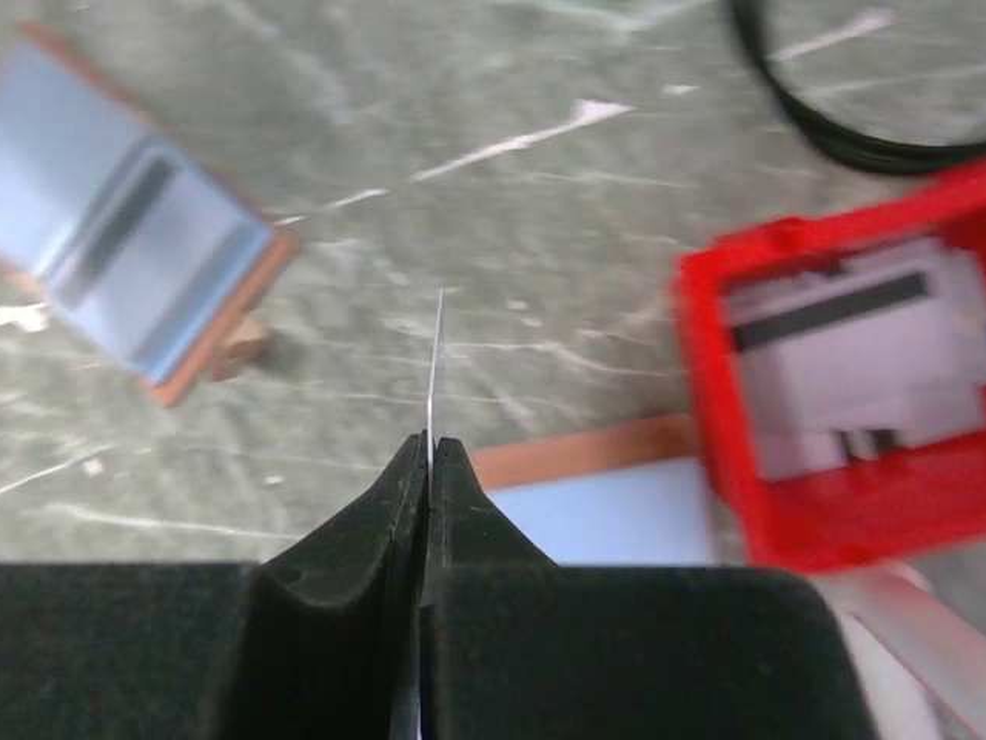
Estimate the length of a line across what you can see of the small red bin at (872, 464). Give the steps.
Physical span ≈ 11.7 cm
Opposite edges: (881, 204), (954, 543)
Span in the image = √((954 − 881)² + (543 − 204)²) = 347 px
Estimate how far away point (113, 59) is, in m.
0.312
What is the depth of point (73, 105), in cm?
29.6
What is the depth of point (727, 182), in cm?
29.3
